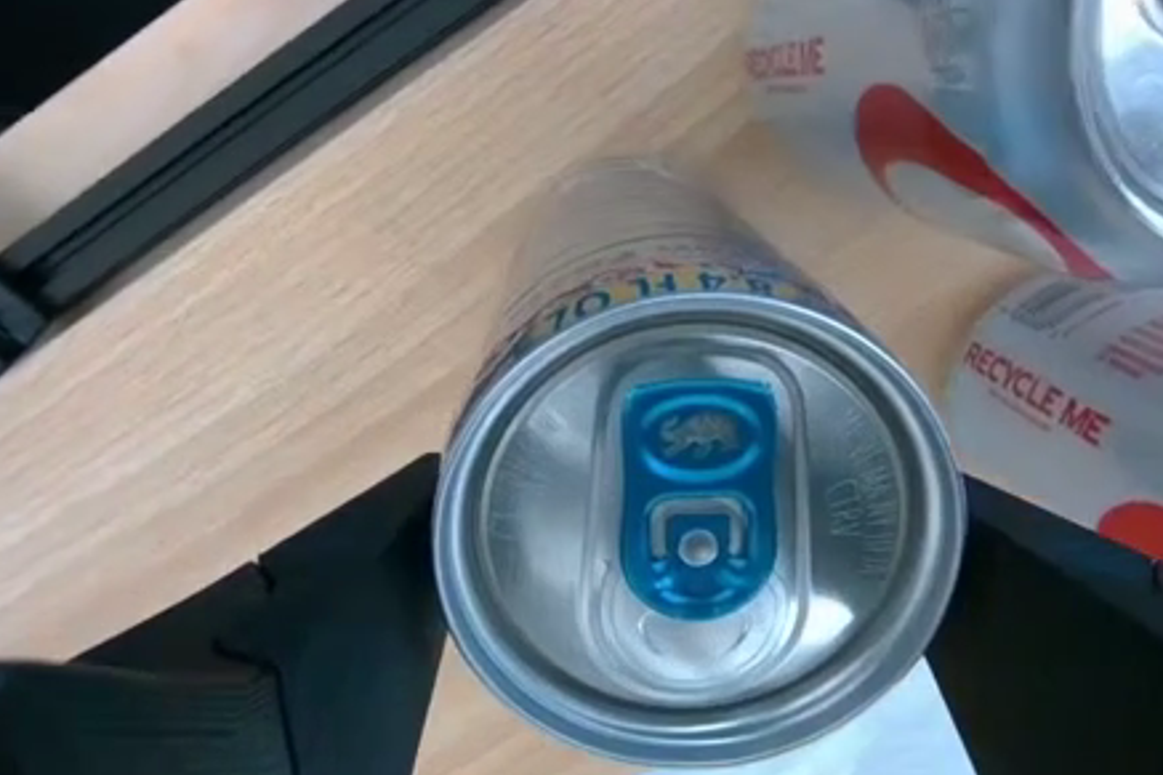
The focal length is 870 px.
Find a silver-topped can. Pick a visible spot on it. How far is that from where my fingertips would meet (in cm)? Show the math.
Where the fingertips would meet: pixel (676, 495), depth ≈ 11.0 cm
Silver-topped can: pixel (703, 512), depth ≈ 8.1 cm
Ahead = object depth − fingertip depth = 8.1 − 11.0 = -2.9 cm
Right of the fingertips ≈ 0.0 cm
Down from the fingertips ≈ -0.3 cm
Straight-line distance = √(ahead² + right² + down²) = √((-2.9)² + 0.0² + (-0.3)²) = 2.9 cm
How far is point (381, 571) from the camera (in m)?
0.077
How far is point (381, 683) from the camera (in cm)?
7.8
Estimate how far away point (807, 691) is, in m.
0.083
